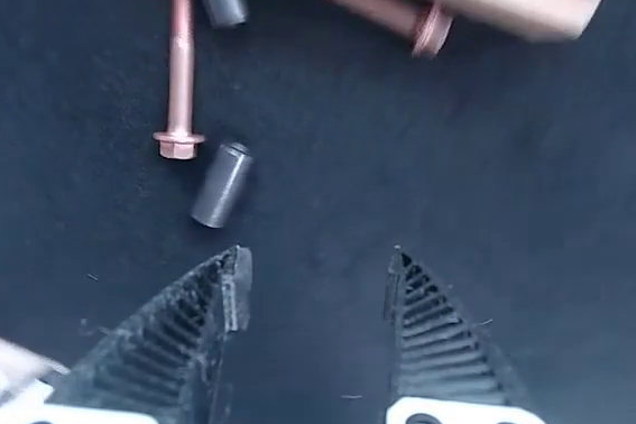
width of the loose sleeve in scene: 17 millimeters
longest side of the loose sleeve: 39 millimeters
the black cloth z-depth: 222 millimeters
